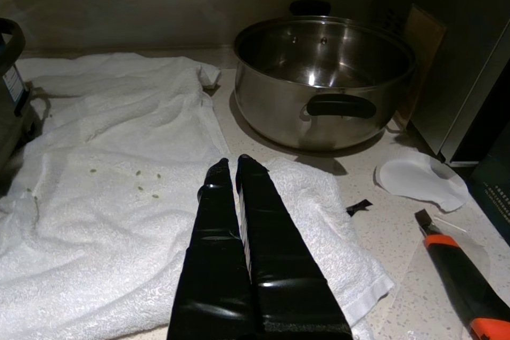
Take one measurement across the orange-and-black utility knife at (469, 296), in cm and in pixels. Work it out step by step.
Real span ≈ 4.0 cm
Opposite edges: (455, 308), (487, 282)
Span in pixels = √((487 − 455)² + (308 − 282)²) = 41 px
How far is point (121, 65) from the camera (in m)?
0.629
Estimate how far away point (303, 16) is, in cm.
55.9
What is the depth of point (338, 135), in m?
0.444
